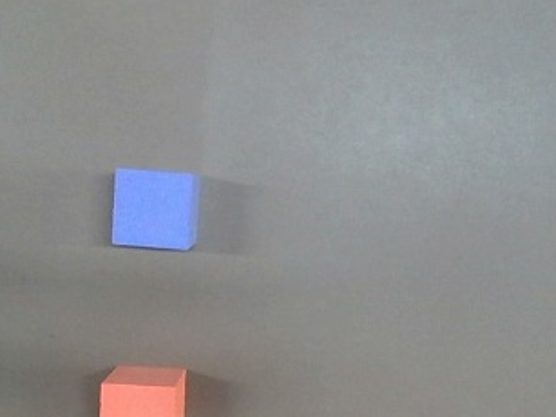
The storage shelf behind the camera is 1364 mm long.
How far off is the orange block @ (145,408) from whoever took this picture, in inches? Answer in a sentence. The image puts the orange block @ (145,408) at a depth of 22.4 inches.
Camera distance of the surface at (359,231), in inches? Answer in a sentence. From the look of it, the surface at (359,231) is 24.4 inches from the camera.
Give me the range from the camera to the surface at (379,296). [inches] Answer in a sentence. The surface at (379,296) has a depth from the camera of 24.5 inches.
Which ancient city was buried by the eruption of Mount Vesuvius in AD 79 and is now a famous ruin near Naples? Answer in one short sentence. The city was Pompeii.
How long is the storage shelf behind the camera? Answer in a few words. 1364 mm
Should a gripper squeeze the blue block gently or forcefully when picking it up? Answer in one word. Gently
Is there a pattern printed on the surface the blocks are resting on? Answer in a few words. No, it looks plain
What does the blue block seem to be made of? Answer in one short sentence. It seems to be made of dense foam or painted wood.
